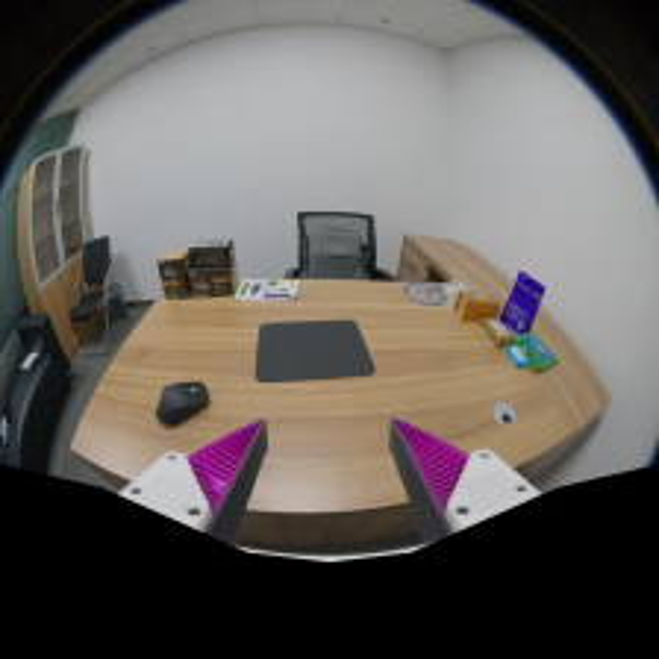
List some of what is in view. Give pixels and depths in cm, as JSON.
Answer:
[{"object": "wooden table", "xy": [354, 419], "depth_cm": 44.7}, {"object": "mouse", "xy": [183, 401], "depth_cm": 39.6}, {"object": "office chair", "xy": [339, 245], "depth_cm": 123.0}]

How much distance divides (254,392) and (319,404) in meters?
0.129

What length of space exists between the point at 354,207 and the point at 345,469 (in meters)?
1.803

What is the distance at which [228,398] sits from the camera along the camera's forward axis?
1.510ft

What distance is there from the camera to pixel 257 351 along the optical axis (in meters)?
0.576

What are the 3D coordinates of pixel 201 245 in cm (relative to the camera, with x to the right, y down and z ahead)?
(-39.1, -25.2, 68.7)

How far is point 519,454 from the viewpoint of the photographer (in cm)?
35.9

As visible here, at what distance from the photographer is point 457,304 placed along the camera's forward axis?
771 mm

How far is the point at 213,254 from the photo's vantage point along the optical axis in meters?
0.698

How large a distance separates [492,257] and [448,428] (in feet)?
4.384

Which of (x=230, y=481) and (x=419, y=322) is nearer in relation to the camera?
(x=230, y=481)

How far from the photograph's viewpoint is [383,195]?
1720mm

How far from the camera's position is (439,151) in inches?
59.21

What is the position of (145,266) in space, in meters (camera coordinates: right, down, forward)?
(-1.667, -0.562, 1.835)

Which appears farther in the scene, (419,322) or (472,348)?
(419,322)

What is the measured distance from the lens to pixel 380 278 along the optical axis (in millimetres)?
1386

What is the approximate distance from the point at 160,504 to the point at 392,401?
0.471m

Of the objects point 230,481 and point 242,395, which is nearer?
point 230,481
